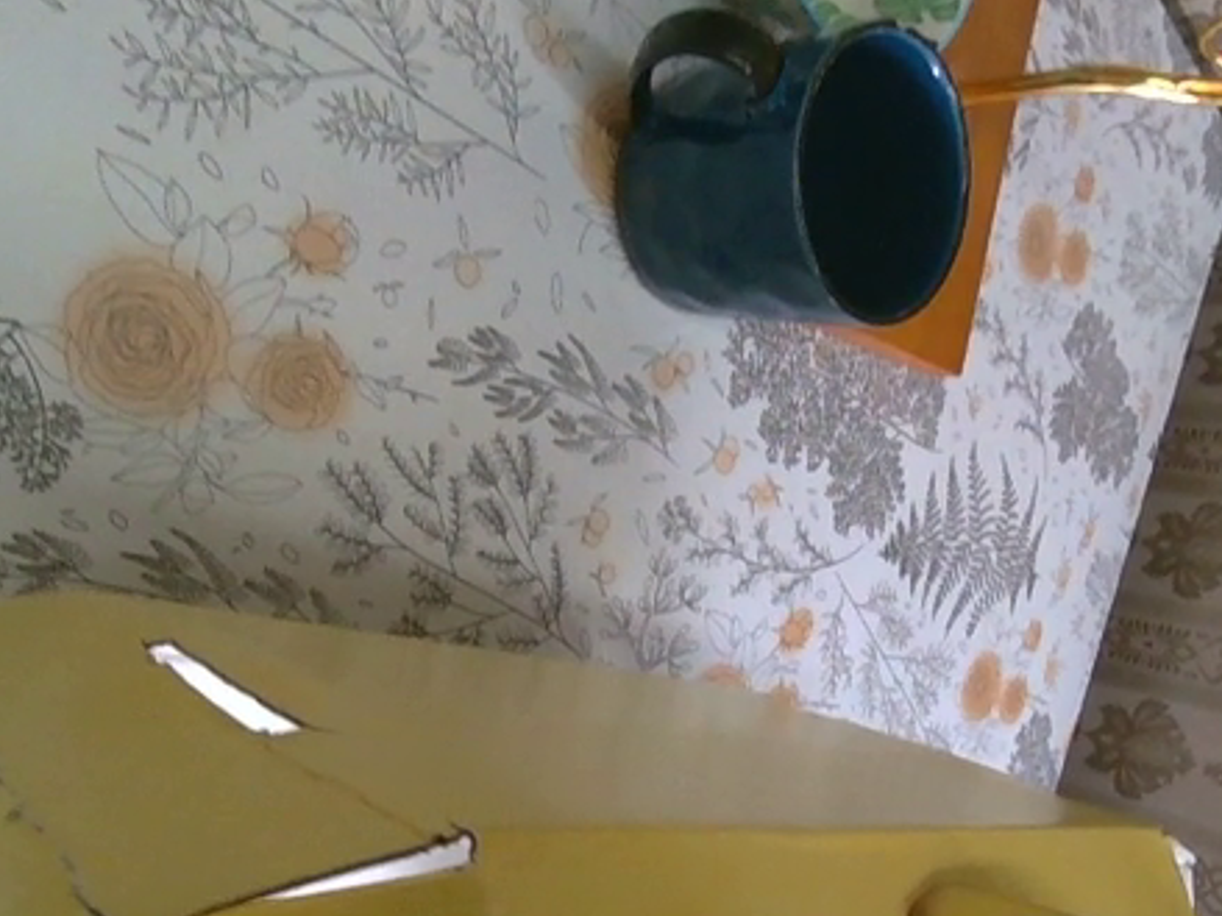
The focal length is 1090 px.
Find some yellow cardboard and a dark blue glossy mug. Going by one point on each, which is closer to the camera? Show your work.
Yellow cardboard: at (84, 806), depth ≈ 11.1 cm
Dark blue glossy mug: at (794, 174), depth ≈ 30.2 cm
Depths: 11.1 < 30.2
Closer: yellow cardboard
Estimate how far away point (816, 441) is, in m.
0.47
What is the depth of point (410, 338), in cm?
32.5
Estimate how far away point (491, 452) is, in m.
0.35
